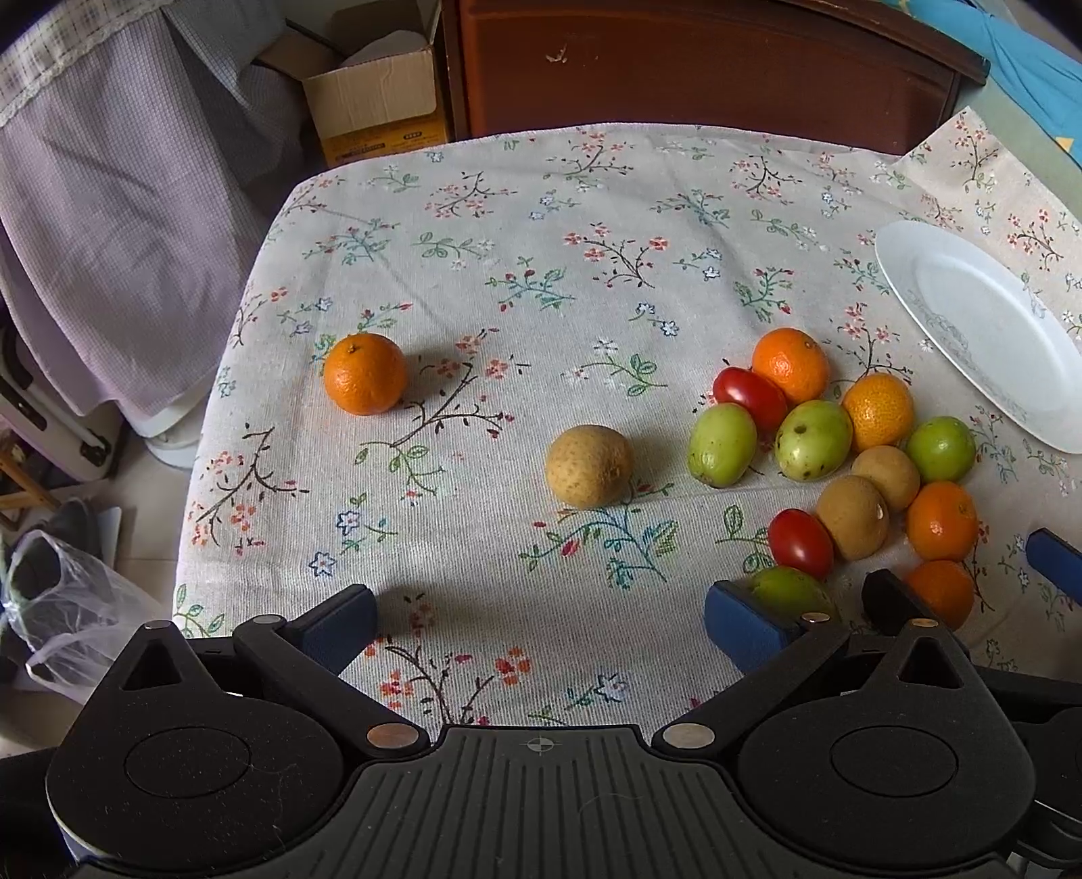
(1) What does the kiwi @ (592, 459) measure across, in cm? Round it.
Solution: roughly 3 cm
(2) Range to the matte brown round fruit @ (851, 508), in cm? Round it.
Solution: roughly 14 cm
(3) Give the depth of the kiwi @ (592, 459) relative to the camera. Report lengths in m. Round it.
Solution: roughly 0.15 m
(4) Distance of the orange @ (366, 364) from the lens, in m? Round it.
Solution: roughly 0.18 m
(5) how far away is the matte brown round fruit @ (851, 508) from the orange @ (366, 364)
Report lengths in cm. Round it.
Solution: roughly 18 cm
